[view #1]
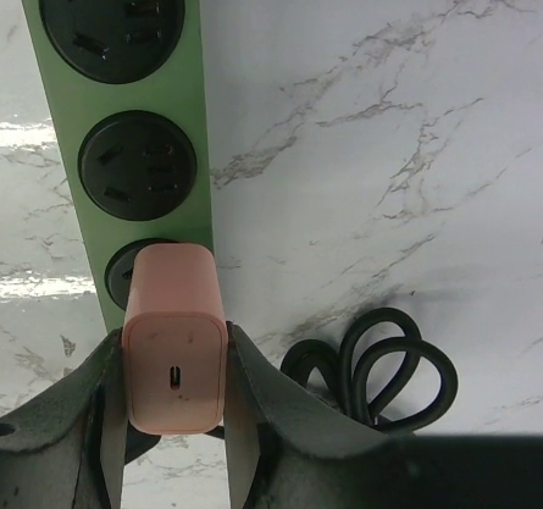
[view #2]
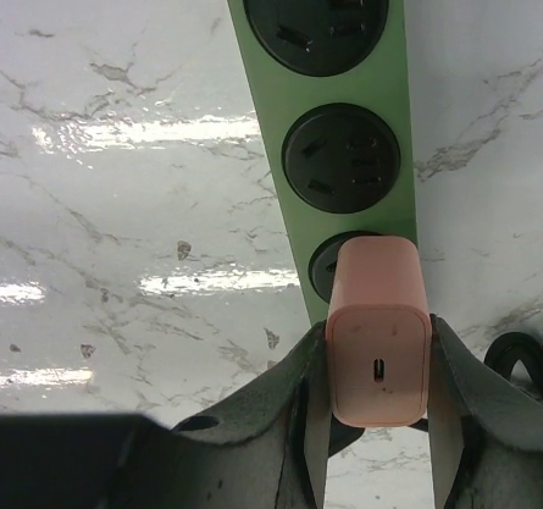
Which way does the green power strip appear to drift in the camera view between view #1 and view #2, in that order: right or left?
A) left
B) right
B
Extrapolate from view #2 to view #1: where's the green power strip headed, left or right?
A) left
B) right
A
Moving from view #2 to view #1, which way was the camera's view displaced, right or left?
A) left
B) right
B
